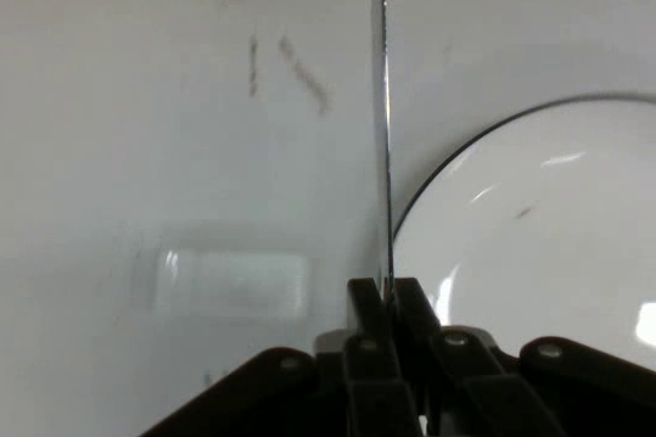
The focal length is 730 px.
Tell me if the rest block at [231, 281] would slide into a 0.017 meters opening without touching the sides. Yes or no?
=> No
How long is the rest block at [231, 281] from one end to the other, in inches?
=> My estimate is 3.1 inches.
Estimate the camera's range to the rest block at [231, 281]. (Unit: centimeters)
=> It's 36.4 centimeters away.
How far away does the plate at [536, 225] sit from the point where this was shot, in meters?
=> Depth: 0.330 meters.
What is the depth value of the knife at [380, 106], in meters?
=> 0.358 meters, roughly.
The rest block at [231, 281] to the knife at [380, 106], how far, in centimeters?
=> I'd say 11.2 centimeters.
